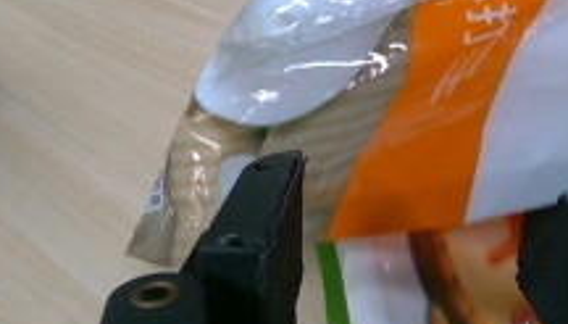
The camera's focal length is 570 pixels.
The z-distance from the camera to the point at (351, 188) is 134mm.
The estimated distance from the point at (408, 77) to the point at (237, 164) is 58mm.
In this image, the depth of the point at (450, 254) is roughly 112mm.
